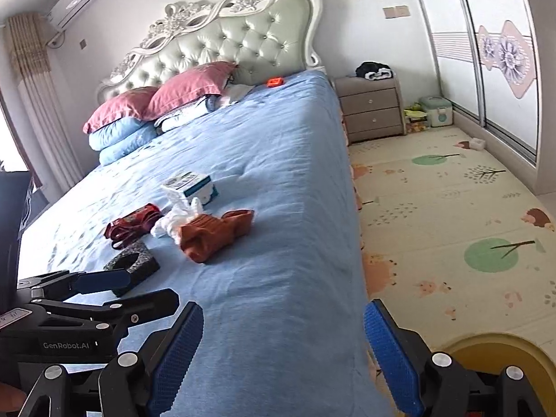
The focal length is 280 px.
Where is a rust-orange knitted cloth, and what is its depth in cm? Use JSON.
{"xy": [206, 234], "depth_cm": 26.8}
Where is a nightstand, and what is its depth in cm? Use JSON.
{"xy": [371, 106], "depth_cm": 158.3}
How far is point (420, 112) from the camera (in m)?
1.672
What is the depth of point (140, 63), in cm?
180.4
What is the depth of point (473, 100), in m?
1.243
